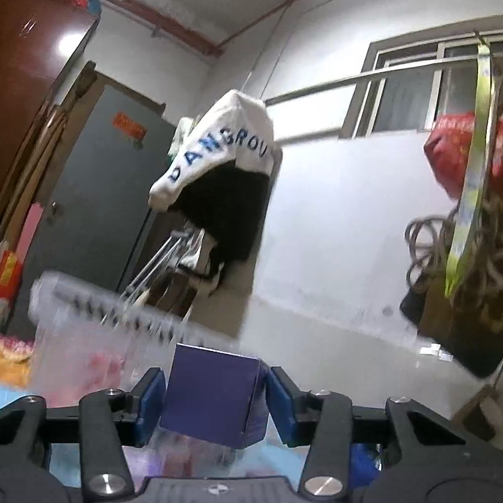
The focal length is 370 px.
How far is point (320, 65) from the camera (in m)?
1.57
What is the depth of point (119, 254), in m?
2.78
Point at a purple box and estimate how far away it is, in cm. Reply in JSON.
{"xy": [215, 395], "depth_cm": 13.6}
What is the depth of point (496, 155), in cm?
58.2
